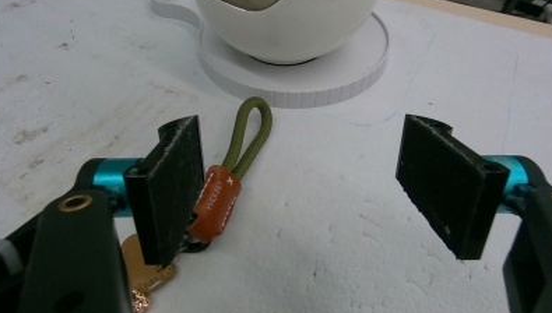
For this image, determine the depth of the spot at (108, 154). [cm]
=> 20.0 cm
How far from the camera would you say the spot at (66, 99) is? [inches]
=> 9.2 in
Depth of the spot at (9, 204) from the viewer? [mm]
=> 177 mm
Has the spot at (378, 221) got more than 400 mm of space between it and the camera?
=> no
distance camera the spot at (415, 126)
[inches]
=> 3.9 in
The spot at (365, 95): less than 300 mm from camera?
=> yes
